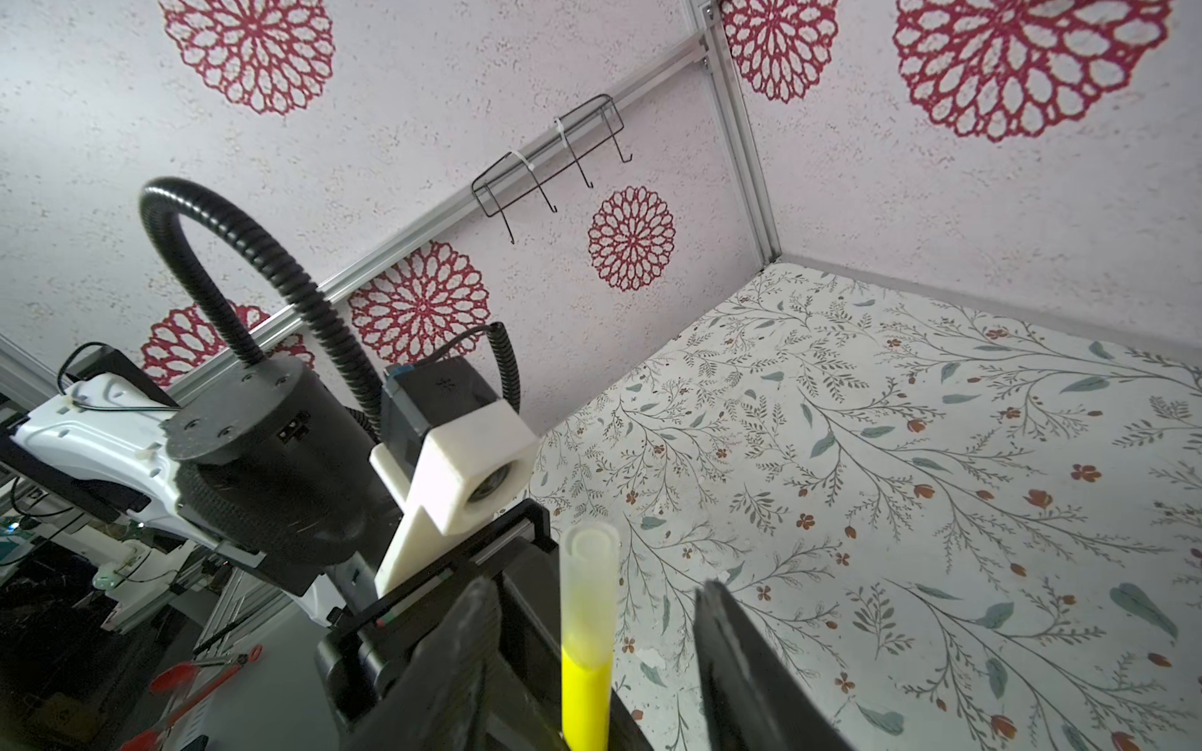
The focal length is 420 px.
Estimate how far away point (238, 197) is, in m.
0.554
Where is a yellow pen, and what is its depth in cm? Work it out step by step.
Pixel: (590, 541)
Opposite edges: (561, 636), (613, 636)
Size in the image = 613 − 561 = 52 px
True size ≈ 1.5 cm
Distance = focal length × true size ÷ size in the image = 420 × 1.5 ÷ 52 = 12.1 cm
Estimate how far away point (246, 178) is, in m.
0.550
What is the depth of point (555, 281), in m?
0.739
